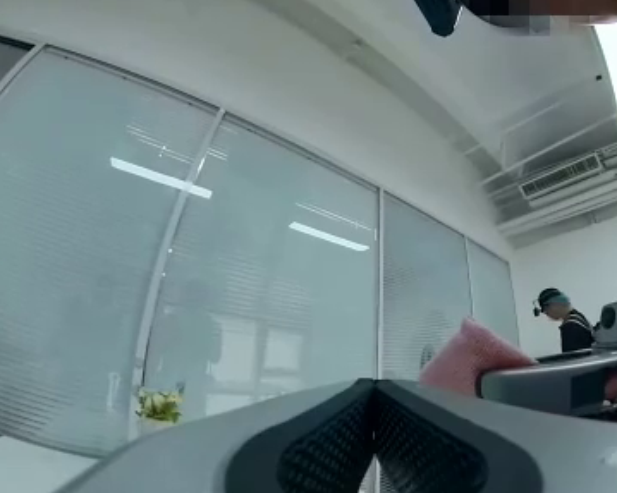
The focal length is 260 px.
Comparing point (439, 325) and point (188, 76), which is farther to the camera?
point (439, 325)

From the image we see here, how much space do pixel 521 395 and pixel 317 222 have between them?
4.445 ft

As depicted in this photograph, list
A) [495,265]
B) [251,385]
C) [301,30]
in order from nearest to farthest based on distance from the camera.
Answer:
[251,385]
[301,30]
[495,265]

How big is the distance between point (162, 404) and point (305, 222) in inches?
40.41

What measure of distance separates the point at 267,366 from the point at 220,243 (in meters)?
0.576

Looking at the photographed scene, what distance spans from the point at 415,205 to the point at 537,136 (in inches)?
68.17

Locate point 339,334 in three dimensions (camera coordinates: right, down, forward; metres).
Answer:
(0.150, 0.450, 1.280)

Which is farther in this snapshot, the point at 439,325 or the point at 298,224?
the point at 439,325

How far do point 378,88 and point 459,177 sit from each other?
49.92 inches

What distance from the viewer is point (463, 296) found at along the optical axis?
188.0 cm

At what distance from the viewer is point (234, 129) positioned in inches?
54.01

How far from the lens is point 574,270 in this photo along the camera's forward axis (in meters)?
1.984

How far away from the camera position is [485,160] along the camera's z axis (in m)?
2.544

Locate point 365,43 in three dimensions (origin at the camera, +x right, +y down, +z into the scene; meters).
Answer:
(0.412, -1.764, 1.895)

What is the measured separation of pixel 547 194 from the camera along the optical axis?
1.996 m

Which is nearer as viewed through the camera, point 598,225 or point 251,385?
point 251,385

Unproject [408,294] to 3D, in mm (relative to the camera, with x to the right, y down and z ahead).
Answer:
(643, 316, 1581)

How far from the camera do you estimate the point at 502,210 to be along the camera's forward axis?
111.33 inches

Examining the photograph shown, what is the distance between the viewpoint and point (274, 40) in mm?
1723

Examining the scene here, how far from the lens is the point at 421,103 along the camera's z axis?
2.217 metres

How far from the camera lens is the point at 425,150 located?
2.244m

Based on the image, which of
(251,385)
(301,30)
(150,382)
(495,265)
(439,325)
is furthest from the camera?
(495,265)

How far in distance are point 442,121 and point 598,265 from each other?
2423 millimetres
